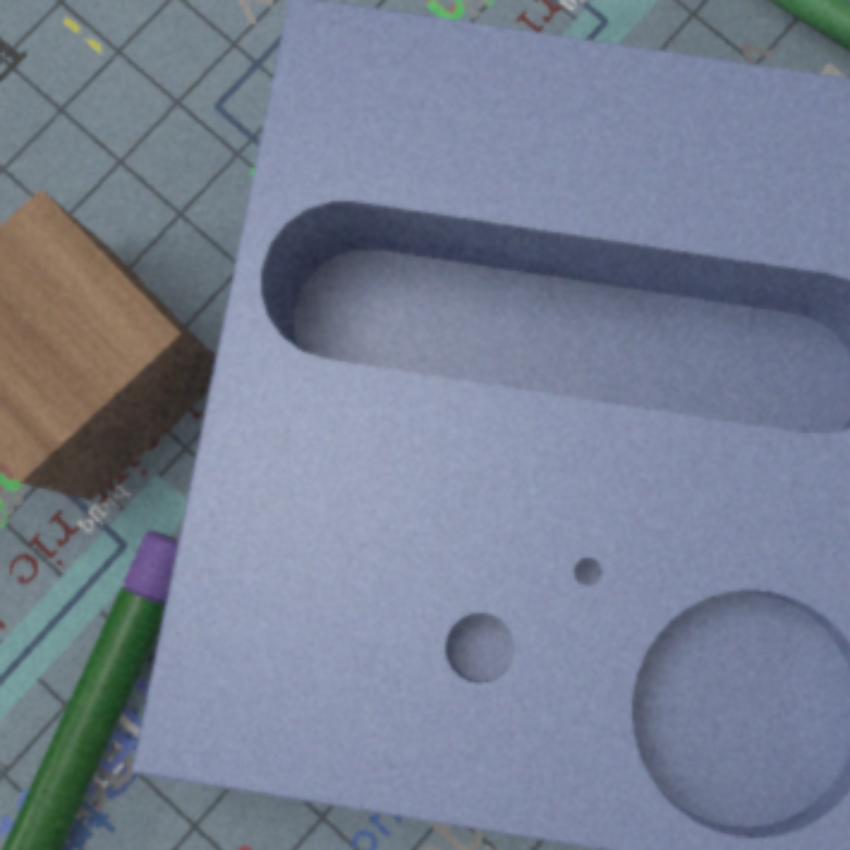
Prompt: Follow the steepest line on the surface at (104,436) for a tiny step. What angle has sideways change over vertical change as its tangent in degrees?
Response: ~0 deg

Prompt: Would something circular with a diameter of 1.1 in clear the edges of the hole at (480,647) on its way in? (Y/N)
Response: N

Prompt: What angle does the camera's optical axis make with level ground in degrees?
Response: ~80 deg

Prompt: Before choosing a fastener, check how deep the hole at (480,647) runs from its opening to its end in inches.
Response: ~0.4 in

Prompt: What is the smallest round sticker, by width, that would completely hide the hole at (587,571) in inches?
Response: ~0.2 in

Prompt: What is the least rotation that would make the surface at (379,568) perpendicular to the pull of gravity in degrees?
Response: ~0 deg

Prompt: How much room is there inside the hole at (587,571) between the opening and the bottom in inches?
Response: ~0.3 in

